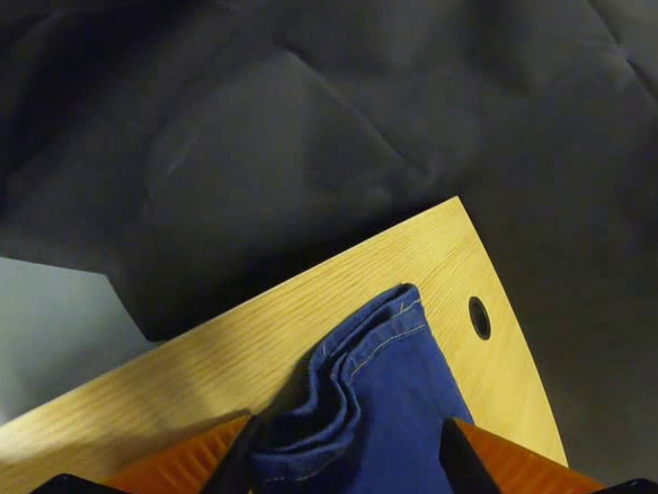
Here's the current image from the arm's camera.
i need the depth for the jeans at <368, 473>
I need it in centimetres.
That's 15.2 centimetres.
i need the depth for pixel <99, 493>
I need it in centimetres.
That's 6.1 centimetres.
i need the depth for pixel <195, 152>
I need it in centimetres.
That's 51.8 centimetres.
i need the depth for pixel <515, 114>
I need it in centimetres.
That's 41.3 centimetres.
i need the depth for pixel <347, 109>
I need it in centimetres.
That's 47.2 centimetres.
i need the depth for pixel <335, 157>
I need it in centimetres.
That's 52.1 centimetres.
